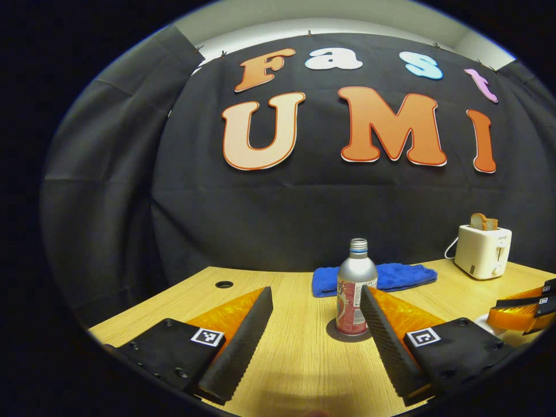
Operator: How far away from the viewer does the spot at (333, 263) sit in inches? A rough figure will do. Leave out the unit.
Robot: 21
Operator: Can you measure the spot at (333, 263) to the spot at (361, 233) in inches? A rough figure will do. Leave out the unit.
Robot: 5
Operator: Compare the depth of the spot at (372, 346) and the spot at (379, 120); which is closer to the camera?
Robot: spot at (372, 346)
